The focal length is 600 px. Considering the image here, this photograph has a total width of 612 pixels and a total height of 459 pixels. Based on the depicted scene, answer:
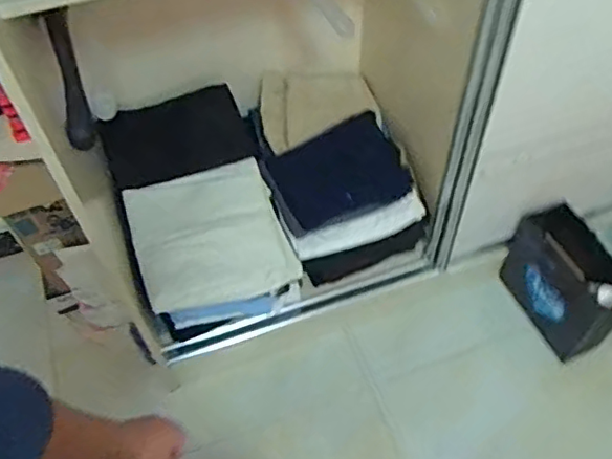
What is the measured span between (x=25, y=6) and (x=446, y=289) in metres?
1.390

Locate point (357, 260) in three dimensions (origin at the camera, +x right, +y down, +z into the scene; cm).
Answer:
(15.7, 9.3, 182.5)

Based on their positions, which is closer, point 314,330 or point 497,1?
point 497,1

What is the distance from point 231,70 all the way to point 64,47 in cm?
74.3

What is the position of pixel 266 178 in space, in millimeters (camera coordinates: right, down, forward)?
(-112, -145, 1720)

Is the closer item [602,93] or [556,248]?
[602,93]

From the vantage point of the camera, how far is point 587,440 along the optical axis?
1.715 metres

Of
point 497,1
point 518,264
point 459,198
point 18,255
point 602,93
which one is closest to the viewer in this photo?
point 497,1

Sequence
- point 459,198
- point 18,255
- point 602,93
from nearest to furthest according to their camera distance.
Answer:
point 602,93 < point 459,198 < point 18,255

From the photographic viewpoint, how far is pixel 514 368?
5.998ft

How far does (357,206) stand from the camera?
1650 mm

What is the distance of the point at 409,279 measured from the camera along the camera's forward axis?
1.849 metres

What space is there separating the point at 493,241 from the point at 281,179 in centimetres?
65.4

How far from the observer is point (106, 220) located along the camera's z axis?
1.599 meters

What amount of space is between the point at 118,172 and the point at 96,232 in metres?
0.171

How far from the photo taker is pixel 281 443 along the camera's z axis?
165.2 cm

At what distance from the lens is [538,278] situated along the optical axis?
5.647 ft

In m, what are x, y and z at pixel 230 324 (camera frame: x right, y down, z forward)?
(-0.211, 0.263, 1.672)

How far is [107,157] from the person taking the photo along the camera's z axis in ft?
5.033

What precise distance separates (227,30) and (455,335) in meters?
1.145

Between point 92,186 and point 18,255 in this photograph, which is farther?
point 18,255

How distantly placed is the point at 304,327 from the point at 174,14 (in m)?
0.985

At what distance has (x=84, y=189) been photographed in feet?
5.011
